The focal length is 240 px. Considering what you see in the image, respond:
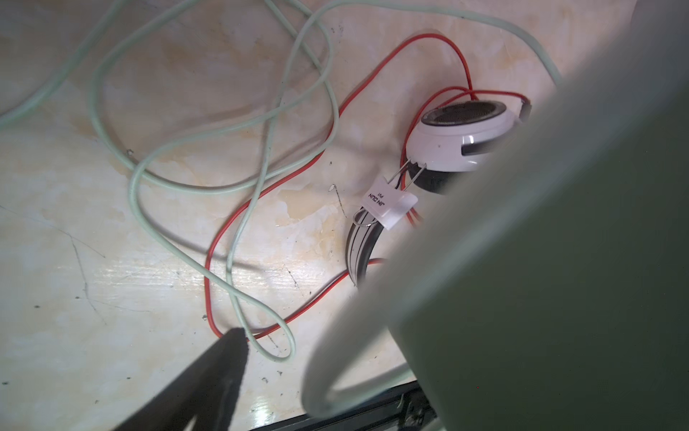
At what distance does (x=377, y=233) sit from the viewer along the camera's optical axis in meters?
0.200

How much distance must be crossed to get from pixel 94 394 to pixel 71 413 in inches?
0.60

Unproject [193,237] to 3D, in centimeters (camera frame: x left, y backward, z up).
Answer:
(11.5, -17.9, -2.3)

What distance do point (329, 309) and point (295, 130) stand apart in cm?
17.0

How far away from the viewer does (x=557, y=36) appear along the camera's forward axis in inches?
13.63

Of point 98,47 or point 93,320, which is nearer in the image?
point 98,47

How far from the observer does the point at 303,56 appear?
18.9cm

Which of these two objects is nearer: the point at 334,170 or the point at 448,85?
the point at 334,170

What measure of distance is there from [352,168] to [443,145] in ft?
0.270

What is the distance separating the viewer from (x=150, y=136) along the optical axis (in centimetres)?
15.6

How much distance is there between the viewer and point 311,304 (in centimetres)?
23.6

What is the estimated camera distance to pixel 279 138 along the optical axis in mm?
193

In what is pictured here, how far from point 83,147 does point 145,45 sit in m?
0.068

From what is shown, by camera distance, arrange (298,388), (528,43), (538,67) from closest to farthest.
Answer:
(298,388) → (528,43) → (538,67)

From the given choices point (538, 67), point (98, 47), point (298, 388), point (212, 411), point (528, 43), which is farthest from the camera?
point (538, 67)

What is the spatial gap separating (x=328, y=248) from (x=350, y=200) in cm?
4.9

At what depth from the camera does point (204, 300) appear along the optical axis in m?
0.192

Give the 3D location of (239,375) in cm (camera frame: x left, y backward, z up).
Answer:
(4.0, -8.9, -5.9)

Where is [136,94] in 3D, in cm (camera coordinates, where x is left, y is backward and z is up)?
(13.0, -14.8, 6.3)

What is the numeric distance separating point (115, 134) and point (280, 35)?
125 mm

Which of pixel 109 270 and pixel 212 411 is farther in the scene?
pixel 109 270

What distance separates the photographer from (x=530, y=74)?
33.3 cm

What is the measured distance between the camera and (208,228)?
18.2cm
